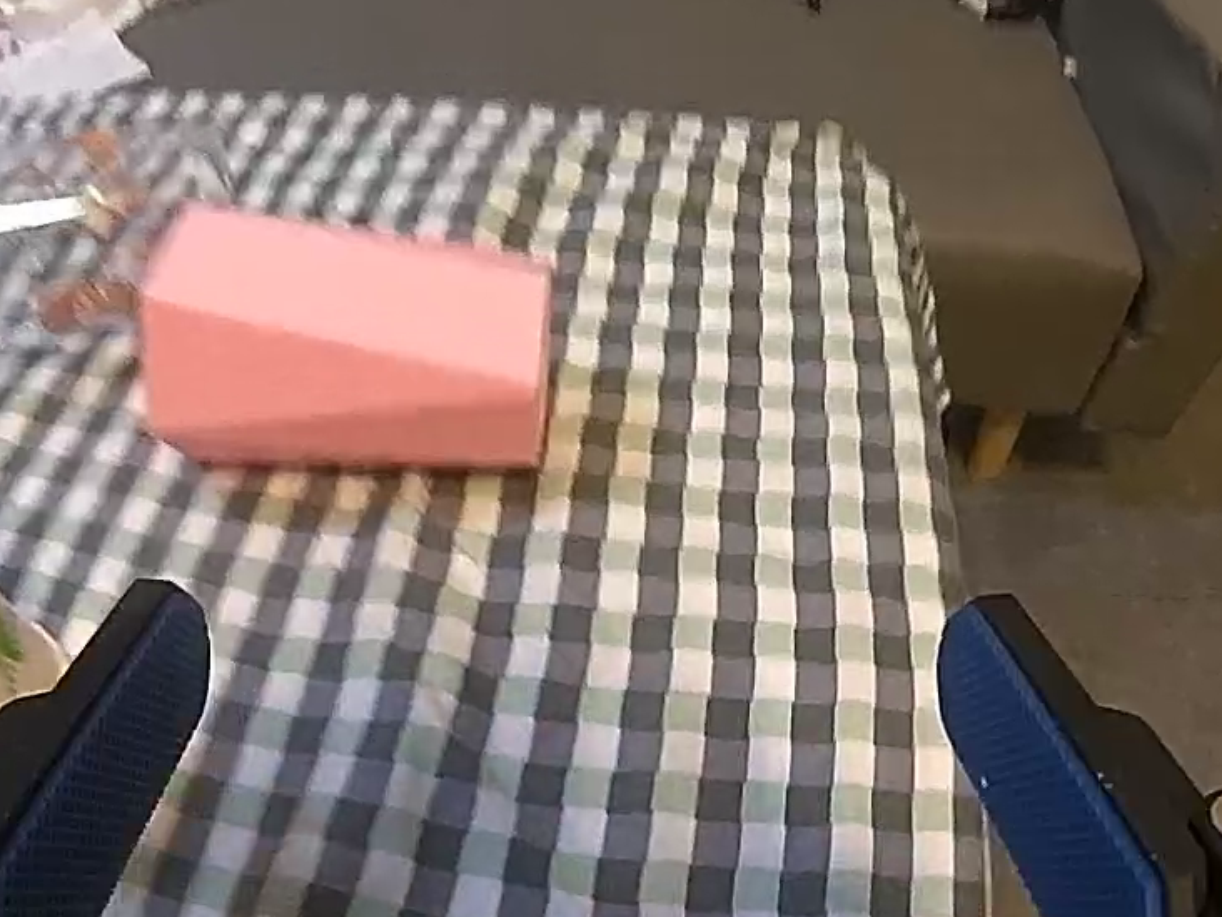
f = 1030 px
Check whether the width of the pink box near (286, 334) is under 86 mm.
yes
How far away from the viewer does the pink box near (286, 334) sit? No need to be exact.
around 23 cm
